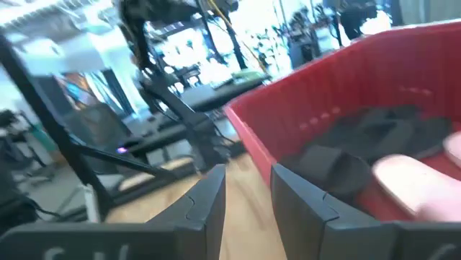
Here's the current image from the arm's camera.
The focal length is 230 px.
Distance, please: fingertips to the pale pink slide at (425,191). (Unit: centimeters) Round it. 36
